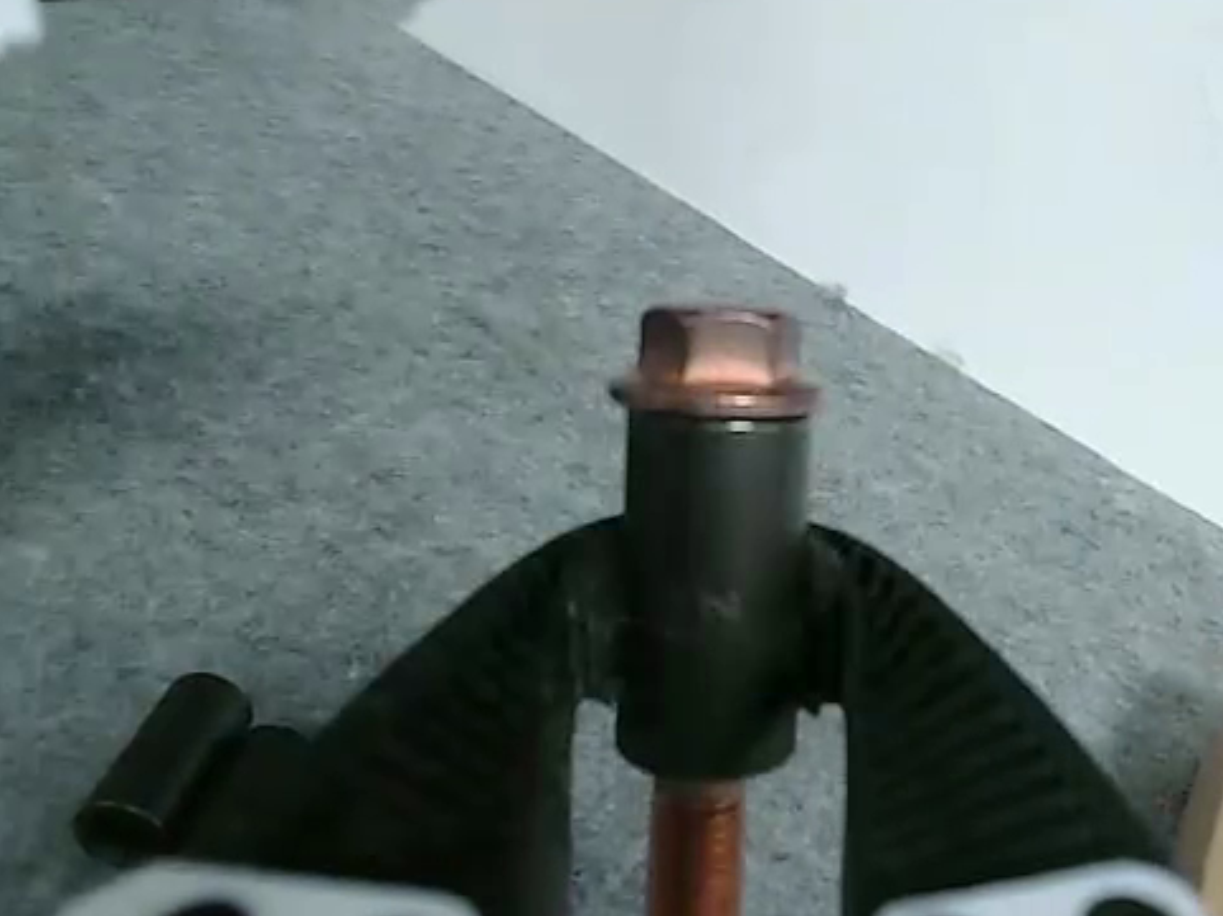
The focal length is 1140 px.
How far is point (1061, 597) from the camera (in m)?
0.391
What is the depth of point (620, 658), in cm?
11.2
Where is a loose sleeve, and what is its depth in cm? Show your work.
Position in the image: (163, 795)
Opposite edges: (128, 744), (199, 797)
Span in the image = sqrt((199 - 128)^2 + (797 - 744)^2) = 89 px
Actual span: about 1.7 cm
Depth = focal length * actual span / span in the image = 1140 * 1.7 / 89 = 21.8 cm
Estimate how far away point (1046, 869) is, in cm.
7.9
